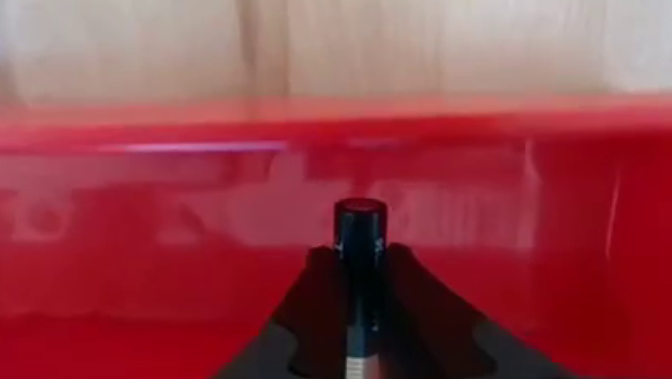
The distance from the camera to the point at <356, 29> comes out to 7 inches.
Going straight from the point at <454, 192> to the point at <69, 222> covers 5 inches.
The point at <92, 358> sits 7 inches from the camera.
